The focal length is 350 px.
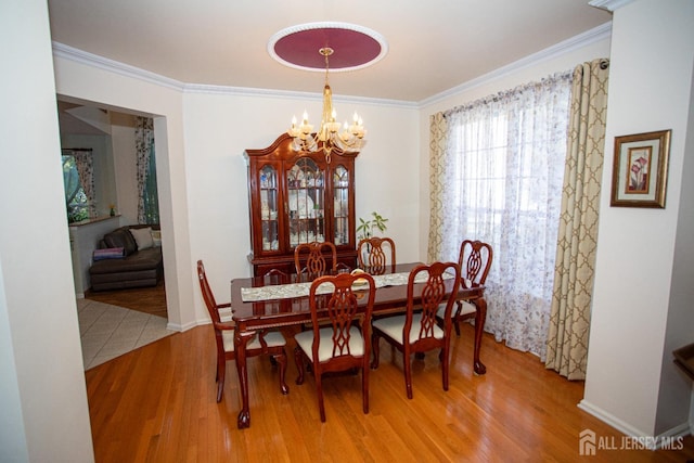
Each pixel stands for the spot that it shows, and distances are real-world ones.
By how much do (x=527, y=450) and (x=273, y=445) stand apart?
4.84 feet

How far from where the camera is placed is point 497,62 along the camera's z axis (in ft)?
10.2

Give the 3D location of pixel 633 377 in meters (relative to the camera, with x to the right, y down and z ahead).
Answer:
(1.70, 0.87, 2.05)

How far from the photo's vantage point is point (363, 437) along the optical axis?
2109 mm

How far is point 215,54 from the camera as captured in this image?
280 centimetres

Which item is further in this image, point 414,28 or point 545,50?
point 545,50

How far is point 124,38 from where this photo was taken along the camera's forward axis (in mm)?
2502

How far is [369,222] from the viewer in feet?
14.6

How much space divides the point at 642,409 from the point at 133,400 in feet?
10.9

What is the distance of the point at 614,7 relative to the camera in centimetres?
201

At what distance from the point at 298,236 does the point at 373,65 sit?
1.91 meters

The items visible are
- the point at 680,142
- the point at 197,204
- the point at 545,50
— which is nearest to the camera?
the point at 680,142

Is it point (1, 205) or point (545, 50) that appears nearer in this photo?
point (1, 205)

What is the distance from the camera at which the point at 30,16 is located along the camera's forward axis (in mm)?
1246

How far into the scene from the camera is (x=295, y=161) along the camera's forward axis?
3.74m

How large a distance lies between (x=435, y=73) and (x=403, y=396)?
9.56 ft

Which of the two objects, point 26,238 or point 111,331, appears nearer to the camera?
point 26,238

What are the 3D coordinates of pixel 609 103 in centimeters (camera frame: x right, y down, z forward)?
(160, -78, 210)

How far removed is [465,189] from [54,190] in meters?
3.44

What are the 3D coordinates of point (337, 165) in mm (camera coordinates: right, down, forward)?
(-105, -756, 3943)

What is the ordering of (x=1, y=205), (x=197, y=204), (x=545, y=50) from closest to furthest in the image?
(x=1, y=205)
(x=545, y=50)
(x=197, y=204)

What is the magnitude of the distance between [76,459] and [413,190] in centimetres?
409

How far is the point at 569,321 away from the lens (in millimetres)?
2680
